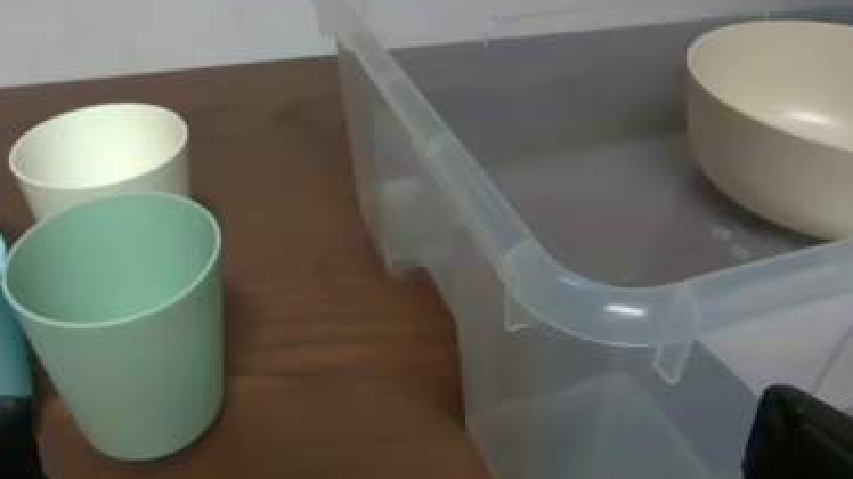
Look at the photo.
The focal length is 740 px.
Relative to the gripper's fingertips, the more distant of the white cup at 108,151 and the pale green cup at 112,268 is the white cup.
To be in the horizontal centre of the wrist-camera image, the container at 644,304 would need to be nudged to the left.
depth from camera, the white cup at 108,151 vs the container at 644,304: farther
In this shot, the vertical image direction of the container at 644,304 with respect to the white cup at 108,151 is down.
